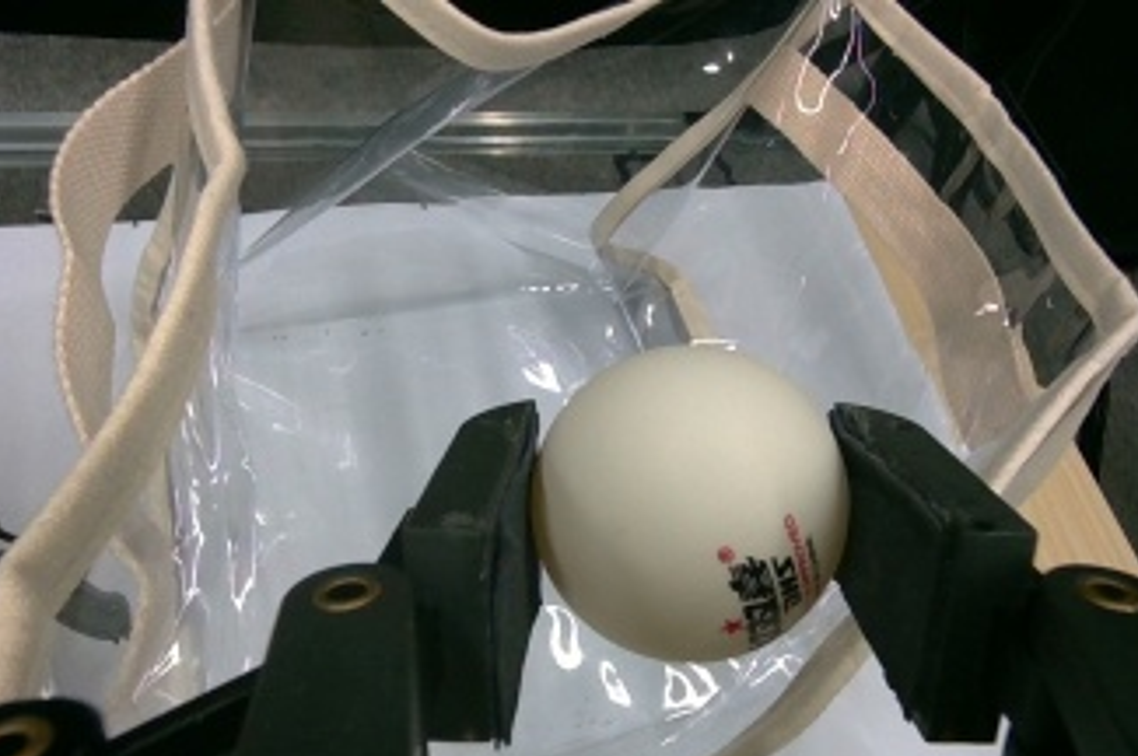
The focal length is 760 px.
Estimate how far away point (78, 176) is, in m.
0.16
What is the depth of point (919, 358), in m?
0.41
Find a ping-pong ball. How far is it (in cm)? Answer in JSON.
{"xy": [691, 488], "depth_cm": 8.2}
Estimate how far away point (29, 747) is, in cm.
5.4
